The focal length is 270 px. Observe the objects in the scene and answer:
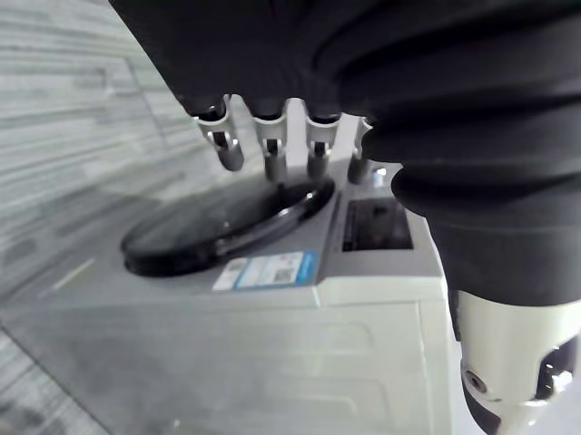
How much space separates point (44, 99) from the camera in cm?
64.9

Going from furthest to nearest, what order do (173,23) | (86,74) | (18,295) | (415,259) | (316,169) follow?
(86,74)
(18,295)
(415,259)
(316,169)
(173,23)

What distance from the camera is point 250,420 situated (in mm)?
476

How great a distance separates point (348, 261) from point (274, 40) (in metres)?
0.259

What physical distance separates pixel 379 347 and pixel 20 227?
737 mm

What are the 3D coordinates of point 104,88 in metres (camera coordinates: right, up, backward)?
(-0.570, 0.411, -0.807)

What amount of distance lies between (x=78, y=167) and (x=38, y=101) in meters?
0.164

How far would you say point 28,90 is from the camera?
617 millimetres

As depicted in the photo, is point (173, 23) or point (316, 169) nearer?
point (173, 23)

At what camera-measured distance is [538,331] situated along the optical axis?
6.4cm

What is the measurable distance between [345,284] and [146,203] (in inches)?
31.93

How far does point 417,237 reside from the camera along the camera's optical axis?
0.310m

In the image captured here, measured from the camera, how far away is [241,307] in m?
0.343

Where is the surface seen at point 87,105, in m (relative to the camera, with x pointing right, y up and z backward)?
(-0.577, 0.335, -0.750)

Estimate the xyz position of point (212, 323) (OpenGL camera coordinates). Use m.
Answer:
(-0.115, -0.130, -0.369)

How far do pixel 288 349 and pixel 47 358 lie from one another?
492 millimetres

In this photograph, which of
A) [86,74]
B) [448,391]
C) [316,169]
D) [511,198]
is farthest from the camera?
[86,74]

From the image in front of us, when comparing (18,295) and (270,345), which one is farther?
(18,295)

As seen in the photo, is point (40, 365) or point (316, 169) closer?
point (316, 169)

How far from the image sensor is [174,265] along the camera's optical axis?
0.400 m

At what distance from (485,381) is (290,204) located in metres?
0.356

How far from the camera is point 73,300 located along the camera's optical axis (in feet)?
1.399

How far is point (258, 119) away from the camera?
0.153 m
